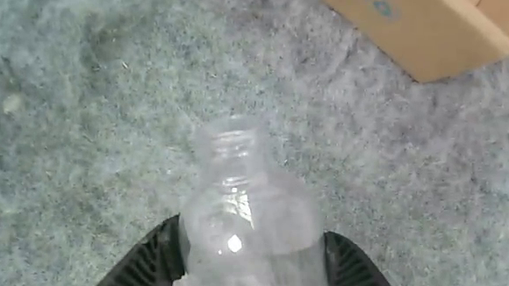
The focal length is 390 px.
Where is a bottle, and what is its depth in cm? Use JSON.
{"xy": [250, 228], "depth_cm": 12.7}
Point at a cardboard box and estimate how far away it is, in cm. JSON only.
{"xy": [447, 19], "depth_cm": 13.2}
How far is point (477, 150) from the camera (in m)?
0.190
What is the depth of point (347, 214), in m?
0.182
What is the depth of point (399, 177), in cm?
18.5
